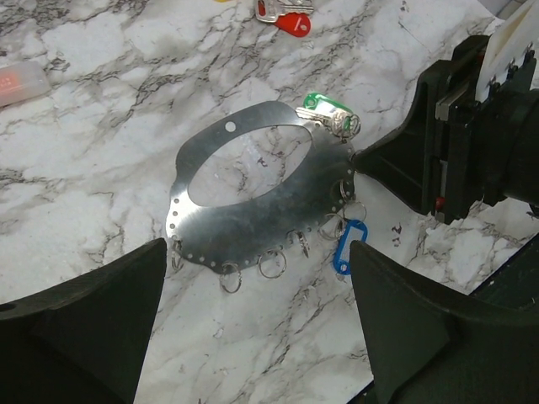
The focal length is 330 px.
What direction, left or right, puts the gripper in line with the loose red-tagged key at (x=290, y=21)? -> That's right.
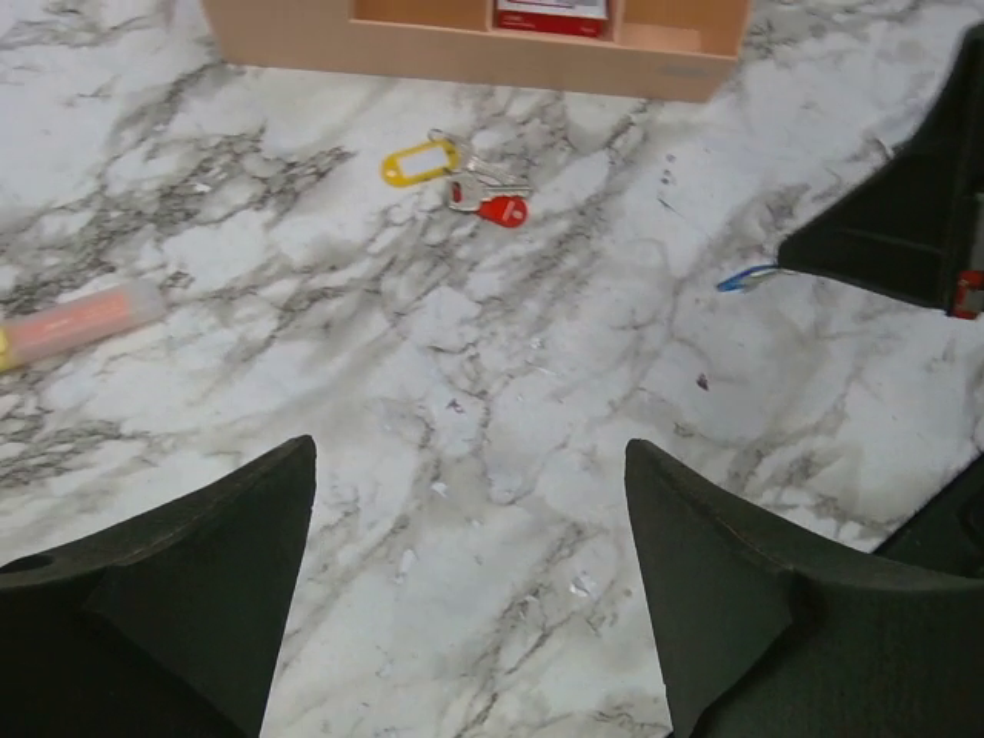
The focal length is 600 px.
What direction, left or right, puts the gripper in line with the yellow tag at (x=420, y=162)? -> That's left.
